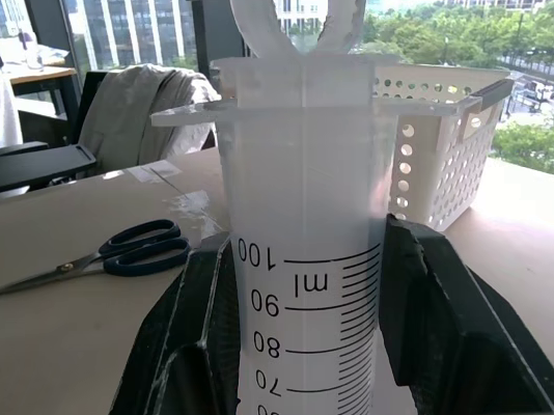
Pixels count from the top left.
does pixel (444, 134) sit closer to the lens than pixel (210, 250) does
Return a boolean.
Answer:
false
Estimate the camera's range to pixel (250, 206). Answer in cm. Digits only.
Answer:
7.9
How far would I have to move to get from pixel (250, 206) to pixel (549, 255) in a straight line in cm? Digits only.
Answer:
36.5
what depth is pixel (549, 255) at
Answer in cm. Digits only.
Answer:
35.3
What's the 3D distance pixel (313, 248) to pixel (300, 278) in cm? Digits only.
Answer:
0.7
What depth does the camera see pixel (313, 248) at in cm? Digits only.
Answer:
7.8
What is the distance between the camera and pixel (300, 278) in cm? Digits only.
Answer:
8.0
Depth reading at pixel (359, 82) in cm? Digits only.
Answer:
7.3
